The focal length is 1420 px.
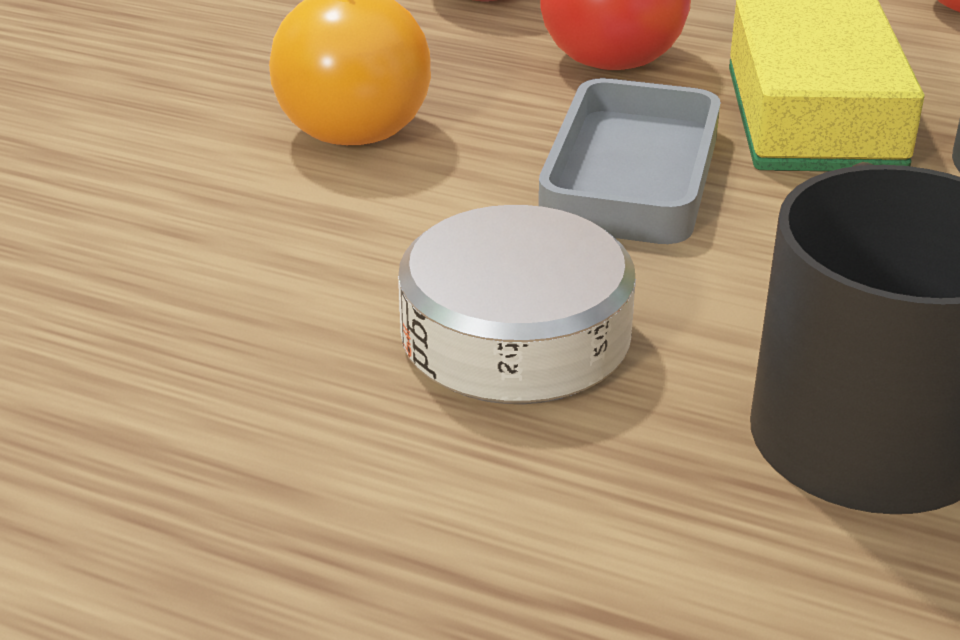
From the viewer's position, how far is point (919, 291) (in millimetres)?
487

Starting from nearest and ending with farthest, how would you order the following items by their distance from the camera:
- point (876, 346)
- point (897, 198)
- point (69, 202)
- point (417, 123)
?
point (876, 346)
point (897, 198)
point (69, 202)
point (417, 123)

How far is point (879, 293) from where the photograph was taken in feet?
1.33

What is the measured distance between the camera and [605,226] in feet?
1.91

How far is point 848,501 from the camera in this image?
45.1 centimetres

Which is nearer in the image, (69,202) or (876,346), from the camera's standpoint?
(876,346)

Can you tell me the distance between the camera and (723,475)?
1.525ft

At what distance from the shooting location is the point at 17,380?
50.7 centimetres

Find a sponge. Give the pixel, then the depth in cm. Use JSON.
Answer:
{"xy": [822, 85], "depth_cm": 61.0}

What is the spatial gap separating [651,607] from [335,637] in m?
0.09

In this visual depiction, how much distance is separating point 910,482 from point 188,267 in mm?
289

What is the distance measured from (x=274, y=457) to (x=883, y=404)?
0.20m

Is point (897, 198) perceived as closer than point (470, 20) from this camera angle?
Yes

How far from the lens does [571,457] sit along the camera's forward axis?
18.59 inches

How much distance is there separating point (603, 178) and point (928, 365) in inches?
9.02

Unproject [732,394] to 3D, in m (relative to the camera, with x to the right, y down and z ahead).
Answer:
(0.089, 0.026, 0.499)

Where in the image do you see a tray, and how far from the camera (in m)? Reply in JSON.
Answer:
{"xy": [633, 158], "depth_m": 0.631}

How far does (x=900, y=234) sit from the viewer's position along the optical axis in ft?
1.57

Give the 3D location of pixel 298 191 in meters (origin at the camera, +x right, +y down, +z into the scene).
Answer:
(-0.079, -0.056, 0.614)
